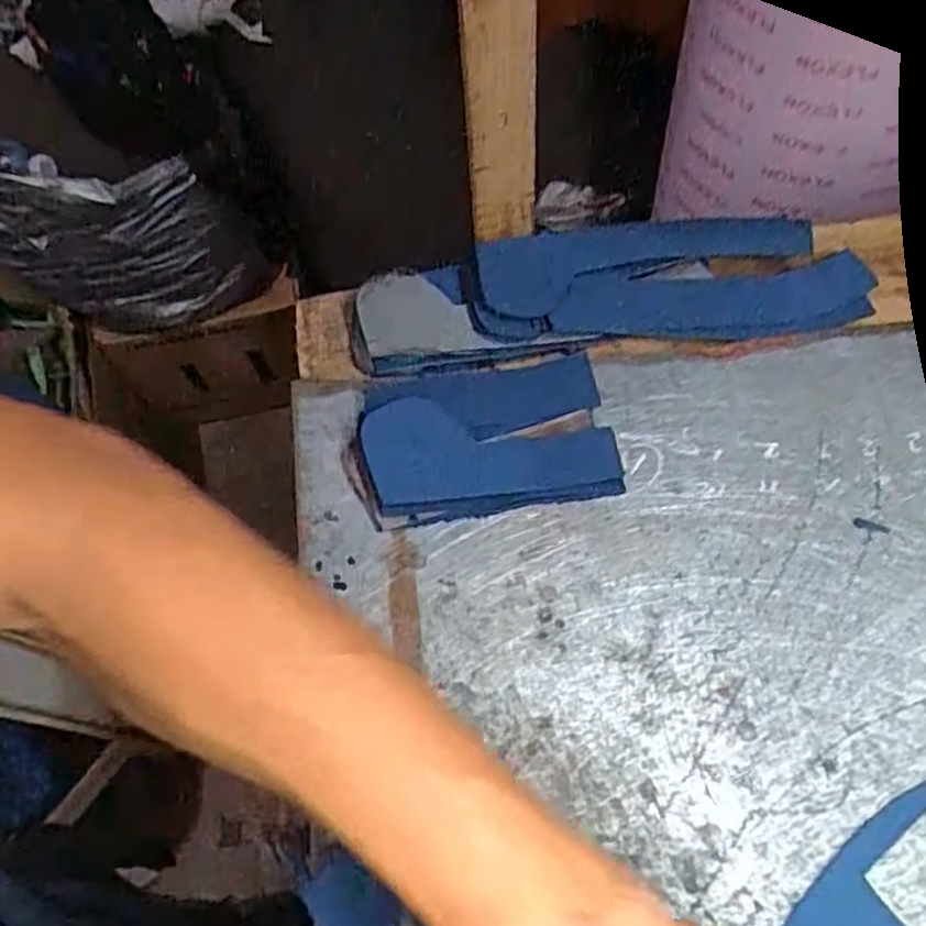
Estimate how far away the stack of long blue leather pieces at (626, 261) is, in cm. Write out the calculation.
Edge pixels: (469, 282), (876, 282)
True span ≈ 24.8 cm
Span in pixels = 876 − 469 = 407 px
Focal length ≈ 830 px
Distance = focal length × true span ÷ span in pixels = 830 × 24.8 ÷ 407 = 50.6 cm
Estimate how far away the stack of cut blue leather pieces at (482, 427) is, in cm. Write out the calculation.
Edge pixels: (355, 469), (613, 432)
True span ≈ 15.1 cm
Span in pixels = √((613 − 355)² + (469 − 432)²) = 261 px
Distance = focal length × true span ÷ span in pixels = 830 × 15.1 ÷ 261 = 48.0 cm
